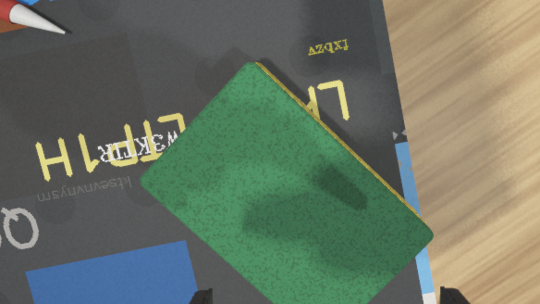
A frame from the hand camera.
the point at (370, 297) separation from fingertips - 6 cm.
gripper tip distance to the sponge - 5 cm.
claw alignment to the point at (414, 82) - 5 cm right and 6 cm up.
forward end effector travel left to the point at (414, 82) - 8 cm.
